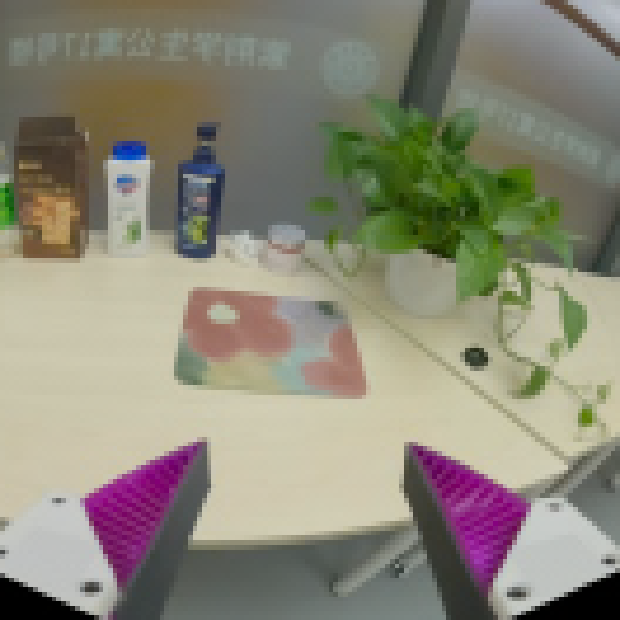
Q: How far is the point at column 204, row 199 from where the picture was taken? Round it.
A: 65 cm
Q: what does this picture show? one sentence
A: A two-fingered gripper with magenta pads faces a pale wooden tabletop holding a floral mat, with bottles, a brown box, a small jar and a leafy potted plant in front of frosted glass.
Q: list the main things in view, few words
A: brown box, white bottle, blue pump bottle, small jar, floral mat, potted plant, gripper fingers
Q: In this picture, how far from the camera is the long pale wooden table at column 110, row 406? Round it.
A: 43 cm
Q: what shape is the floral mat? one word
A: rectangular
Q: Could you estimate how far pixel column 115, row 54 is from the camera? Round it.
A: 61 cm
